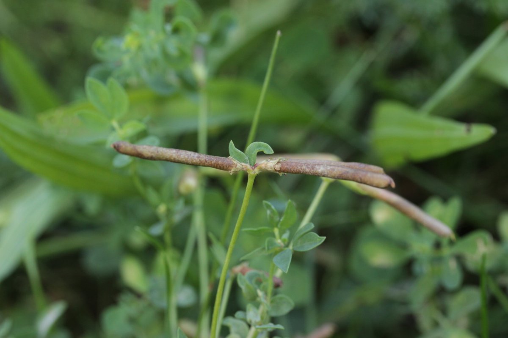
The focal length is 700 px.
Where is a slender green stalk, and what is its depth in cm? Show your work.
Pixel: (251, 138)
Endpoints: (222, 241), (280, 32)
Span in pixels = √((280 − 222)² + (241 − 32)²) = 217 px
True span ≈ 4.7 cm
Distance from the camera = focal length × true span / span in pixels = 700 × 4.7 / 217 = 15.2 cm
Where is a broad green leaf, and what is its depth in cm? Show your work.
Pixel: (421, 134)
Endpoints: (373, 132), (490, 137)
Span in pixels = √((490 − 373)² + (137 − 132)²) = 117 px
True span ≈ 3.3 cm
Distance from the camera = focal length × true span / span in pixels = 700 × 3.3 / 117 = 19.7 cm
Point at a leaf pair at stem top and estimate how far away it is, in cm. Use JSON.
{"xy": [249, 152], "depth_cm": 11.8}
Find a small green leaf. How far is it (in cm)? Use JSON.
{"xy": [117, 99], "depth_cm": 14.8}
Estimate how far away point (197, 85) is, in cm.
18.7
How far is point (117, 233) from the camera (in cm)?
20.5
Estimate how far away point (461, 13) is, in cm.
22.2
